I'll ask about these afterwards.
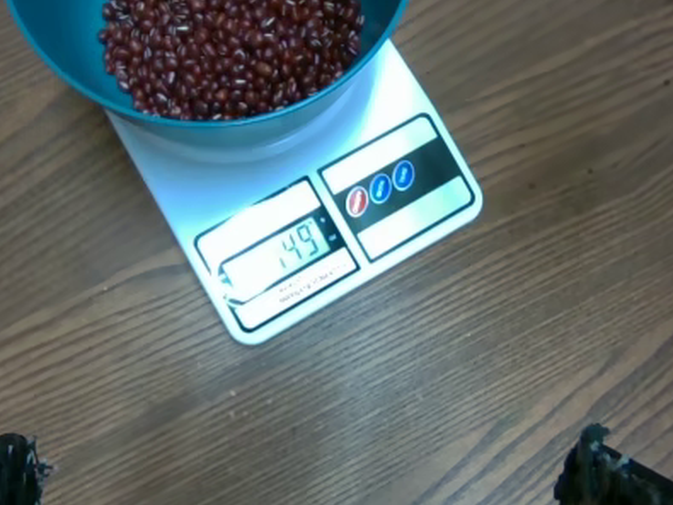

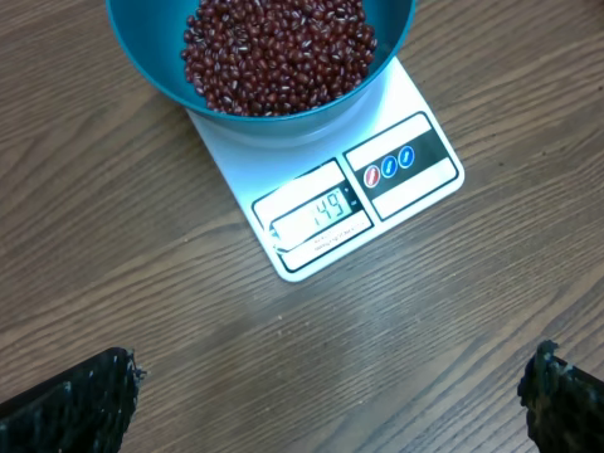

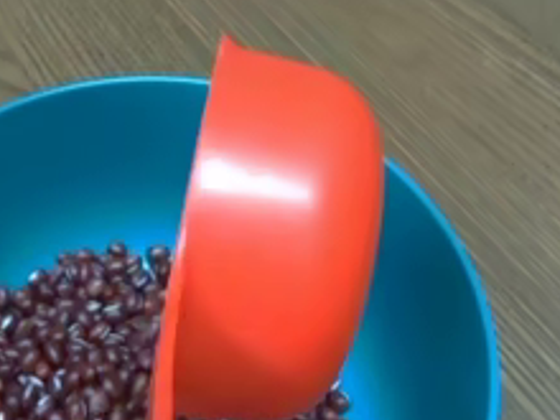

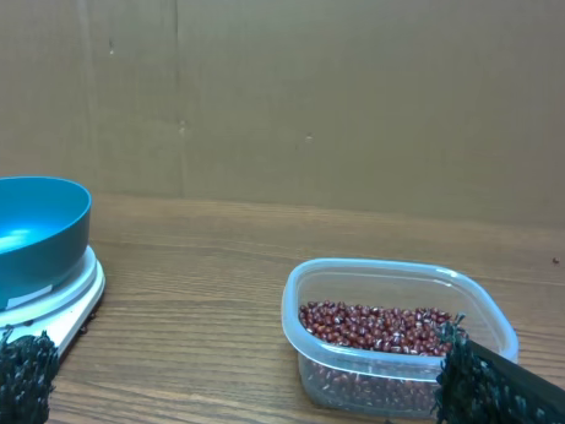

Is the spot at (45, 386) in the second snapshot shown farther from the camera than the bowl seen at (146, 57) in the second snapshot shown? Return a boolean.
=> False
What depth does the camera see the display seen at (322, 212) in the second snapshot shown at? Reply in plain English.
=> I'd say 286 mm.
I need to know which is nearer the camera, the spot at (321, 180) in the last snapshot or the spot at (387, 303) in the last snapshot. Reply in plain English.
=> The spot at (387, 303) in the last snapshot is closer to the camera.
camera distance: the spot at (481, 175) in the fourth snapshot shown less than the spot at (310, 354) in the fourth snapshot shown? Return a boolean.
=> False
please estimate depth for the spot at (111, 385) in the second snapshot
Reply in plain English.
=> It's about 91 mm away.
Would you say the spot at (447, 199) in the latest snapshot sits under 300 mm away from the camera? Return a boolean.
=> False
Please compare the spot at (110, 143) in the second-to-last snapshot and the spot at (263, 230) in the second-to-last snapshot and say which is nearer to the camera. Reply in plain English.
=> The spot at (263, 230) in the second-to-last snapshot is closest.
